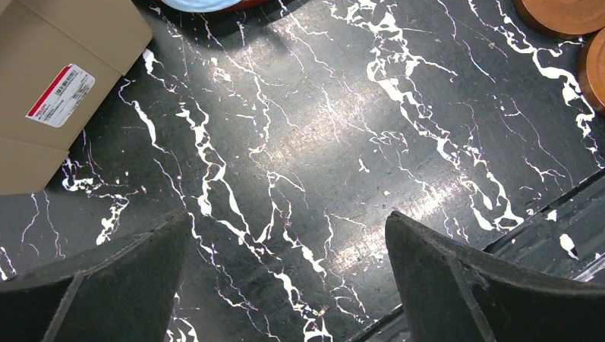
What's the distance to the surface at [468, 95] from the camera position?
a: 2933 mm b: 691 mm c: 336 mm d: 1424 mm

c

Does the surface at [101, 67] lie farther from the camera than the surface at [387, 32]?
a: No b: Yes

a

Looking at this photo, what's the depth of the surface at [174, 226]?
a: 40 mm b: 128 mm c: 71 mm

b

